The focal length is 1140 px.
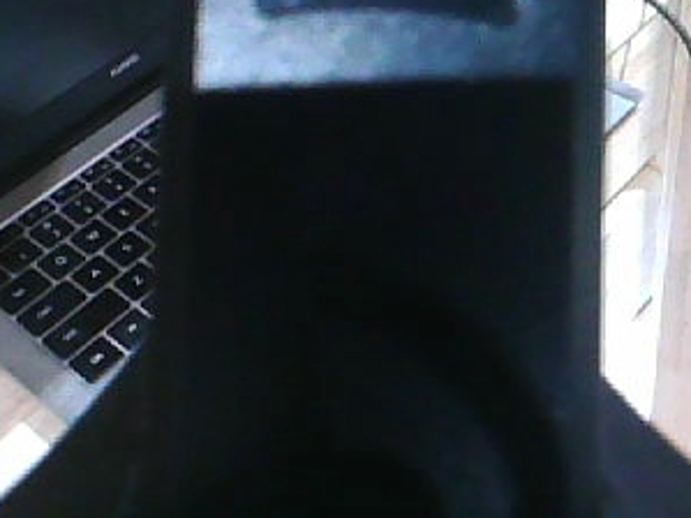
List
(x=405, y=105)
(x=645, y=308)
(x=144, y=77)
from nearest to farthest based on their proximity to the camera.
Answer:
(x=405, y=105)
(x=144, y=77)
(x=645, y=308)

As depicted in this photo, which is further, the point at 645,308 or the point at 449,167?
the point at 645,308

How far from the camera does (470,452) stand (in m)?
0.083

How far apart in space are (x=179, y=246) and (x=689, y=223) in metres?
0.973

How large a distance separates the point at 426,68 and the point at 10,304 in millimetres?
455

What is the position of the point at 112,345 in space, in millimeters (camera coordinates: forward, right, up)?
(488, -98, -36)

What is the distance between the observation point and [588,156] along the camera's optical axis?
8.2 cm

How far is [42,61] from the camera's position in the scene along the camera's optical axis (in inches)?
22.61

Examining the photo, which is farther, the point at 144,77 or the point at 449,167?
the point at 144,77

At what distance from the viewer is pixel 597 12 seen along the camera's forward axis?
84 mm

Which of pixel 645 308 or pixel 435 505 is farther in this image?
pixel 645 308

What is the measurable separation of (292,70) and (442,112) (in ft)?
0.037

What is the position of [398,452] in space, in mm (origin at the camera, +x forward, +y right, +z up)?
(83, 4, -13)

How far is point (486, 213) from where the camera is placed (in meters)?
0.081

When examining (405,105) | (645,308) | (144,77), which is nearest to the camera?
(405,105)

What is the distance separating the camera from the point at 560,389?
83mm

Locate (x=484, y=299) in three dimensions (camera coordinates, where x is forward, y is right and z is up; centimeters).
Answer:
(8.2, 1.0, -0.3)

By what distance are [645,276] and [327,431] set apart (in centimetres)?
78.8

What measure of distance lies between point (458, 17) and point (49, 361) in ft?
1.407

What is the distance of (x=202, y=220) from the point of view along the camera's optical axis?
0.081 metres

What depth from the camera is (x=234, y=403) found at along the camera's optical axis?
83 millimetres

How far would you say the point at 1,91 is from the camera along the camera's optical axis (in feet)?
1.848
